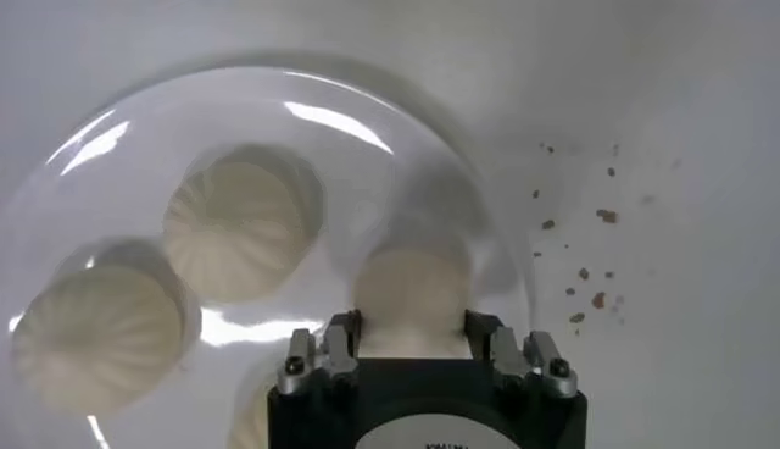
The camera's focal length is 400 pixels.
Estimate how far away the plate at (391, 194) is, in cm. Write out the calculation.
Real size ≈ 18.4 cm
Edge pixels: (158, 84), (268, 375)
Size in the image = √((268 - 158)² + (375 - 84)²) = 311 px
Depth = focal length · real size / size in the image = 400 · 18.4 / 311 = 23.7 cm
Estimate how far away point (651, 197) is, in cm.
26.8
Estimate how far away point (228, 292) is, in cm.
22.9
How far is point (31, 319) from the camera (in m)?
0.20
